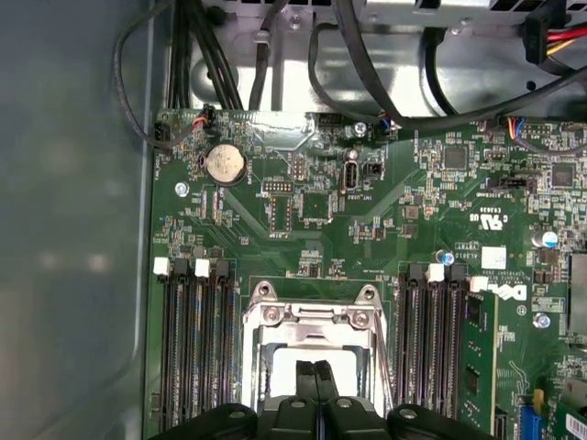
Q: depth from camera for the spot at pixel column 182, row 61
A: about 212 mm
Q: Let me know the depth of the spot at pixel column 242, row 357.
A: about 193 mm
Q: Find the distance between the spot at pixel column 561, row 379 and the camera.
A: about 191 mm
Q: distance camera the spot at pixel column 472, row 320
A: about 176 mm
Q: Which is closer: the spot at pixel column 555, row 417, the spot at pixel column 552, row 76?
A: the spot at pixel column 555, row 417
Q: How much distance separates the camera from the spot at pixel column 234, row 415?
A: about 99 mm
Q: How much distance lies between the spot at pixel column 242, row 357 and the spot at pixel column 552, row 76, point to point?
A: about 236 mm
